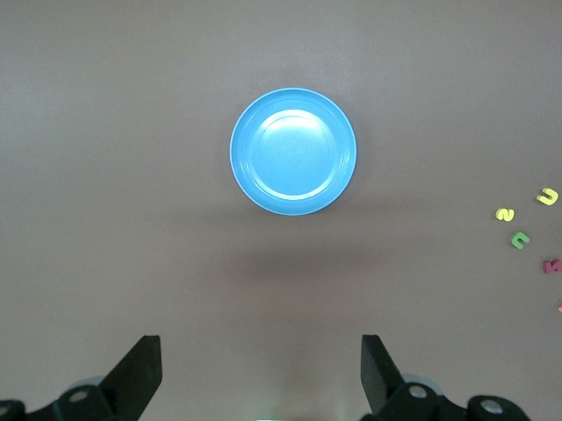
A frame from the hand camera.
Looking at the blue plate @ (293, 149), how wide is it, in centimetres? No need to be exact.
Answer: 20cm
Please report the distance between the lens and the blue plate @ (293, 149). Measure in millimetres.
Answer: 545mm
